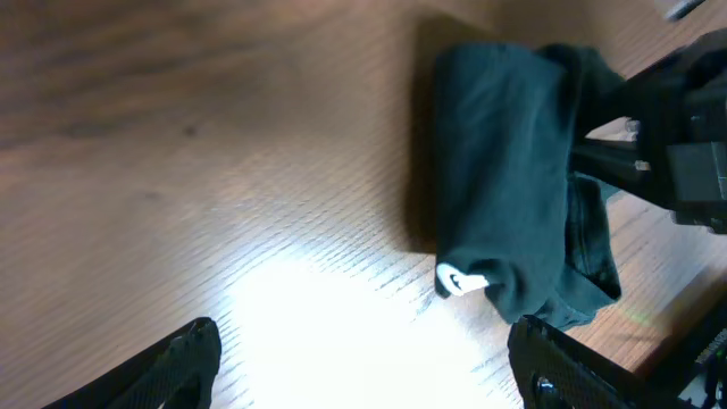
Could you estimate how far point (140, 242) is from the camera? Measure in centimeters. A rough figure will do.
Answer: I'd say 19 cm.
Is point (670, 247) nearer the camera than point (615, 148) is? Yes or no?
Answer: no
how much deeper in the frame is point (653, 366) than point (569, 119)
Measure in centimeters. A rough figure will do.
Answer: My estimate is 13 cm.
What's the camera's distance to point (100, 197)? Measure in centimeters. A rough figure will do.
Answer: About 18 cm.
Find the depth of point (292, 82). Measure in centimeters. A rough figure will do.
Answer: That's 20 cm.
Judging from the image, how far is point (569, 119) from point (653, 366)? Measure in centimeters. A rough figure will do.
Answer: Looks like 27 cm.
